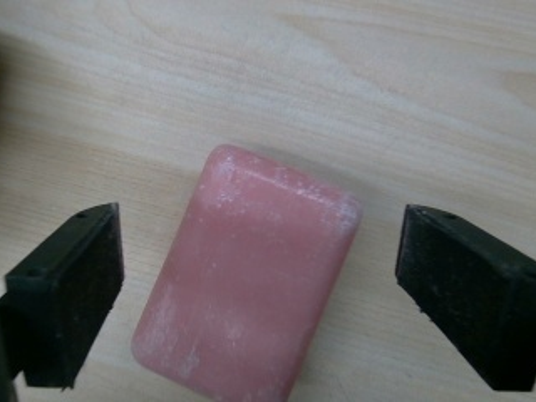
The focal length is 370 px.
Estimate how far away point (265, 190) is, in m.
0.113
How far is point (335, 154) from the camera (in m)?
0.141
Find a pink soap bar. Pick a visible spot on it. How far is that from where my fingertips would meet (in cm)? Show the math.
Where the fingertips would meet: pixel (256, 221), depth ≈ 11.2 cm
Pink soap bar: pixel (228, 322), depth ≈ 11.1 cm
Forward = object depth − fingertip depth = 11.1 − 11.2 = -0.1 cm
Right of the fingertips ≈ -0.8 cm
Down from the fingertips ≈ 3.1 cm
Straight-line distance = √(forward² + right² + down²) = √((-0.1)² + (-0.8)² + 3.1²) = 3.2 cm
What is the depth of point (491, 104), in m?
0.138
